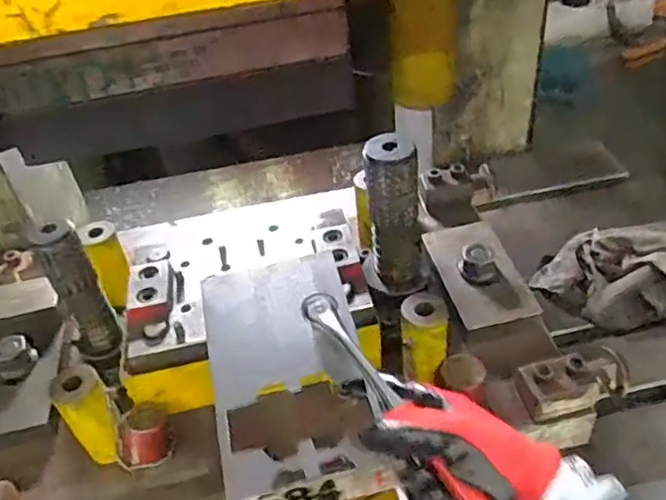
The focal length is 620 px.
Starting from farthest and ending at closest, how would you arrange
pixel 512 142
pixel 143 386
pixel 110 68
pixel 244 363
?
pixel 512 142, pixel 143 386, pixel 244 363, pixel 110 68

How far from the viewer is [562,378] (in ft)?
1.79

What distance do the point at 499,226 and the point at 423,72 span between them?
666mm

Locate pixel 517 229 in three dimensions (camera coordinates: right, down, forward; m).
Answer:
(0.297, -0.033, 1.002)

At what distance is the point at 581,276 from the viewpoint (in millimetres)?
821

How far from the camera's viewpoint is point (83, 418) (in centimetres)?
52.2

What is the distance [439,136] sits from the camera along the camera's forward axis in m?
1.04

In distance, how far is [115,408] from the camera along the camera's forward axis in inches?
22.17

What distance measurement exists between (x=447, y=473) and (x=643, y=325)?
49.8 centimetres

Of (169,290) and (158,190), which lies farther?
(158,190)

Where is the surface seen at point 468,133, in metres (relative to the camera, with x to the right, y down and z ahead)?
(0.228, -0.196, 1.047)

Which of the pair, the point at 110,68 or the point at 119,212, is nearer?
the point at 110,68

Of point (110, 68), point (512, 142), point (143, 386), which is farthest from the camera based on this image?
point (512, 142)

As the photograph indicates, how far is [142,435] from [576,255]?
596 mm

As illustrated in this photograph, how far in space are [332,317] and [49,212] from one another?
2.585ft

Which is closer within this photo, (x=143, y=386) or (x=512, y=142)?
(x=143, y=386)

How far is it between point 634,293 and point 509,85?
0.41 meters

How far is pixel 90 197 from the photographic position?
1.45m

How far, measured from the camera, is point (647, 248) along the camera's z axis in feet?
2.65

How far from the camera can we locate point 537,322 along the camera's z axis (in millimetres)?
625

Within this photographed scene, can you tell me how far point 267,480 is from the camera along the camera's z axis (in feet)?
1.45

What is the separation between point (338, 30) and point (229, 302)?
0.25m

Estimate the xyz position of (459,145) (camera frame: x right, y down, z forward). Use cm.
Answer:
(21.4, -17.7, 105.4)
